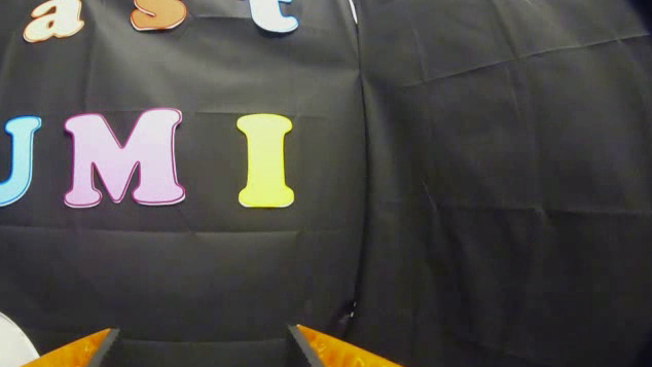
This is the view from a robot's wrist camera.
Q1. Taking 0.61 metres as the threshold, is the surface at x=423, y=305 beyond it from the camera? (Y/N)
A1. Y.

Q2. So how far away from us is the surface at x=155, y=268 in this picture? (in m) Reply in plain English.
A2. The camera is 0.803 metres from the surface at x=155, y=268.

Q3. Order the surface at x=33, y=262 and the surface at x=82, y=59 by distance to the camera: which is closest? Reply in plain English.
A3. That's the surface at x=33, y=262.

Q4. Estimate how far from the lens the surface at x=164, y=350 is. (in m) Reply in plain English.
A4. Its depth is about 0.782 metres.

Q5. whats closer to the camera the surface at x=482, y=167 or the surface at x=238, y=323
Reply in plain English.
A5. That's the surface at x=482, y=167.

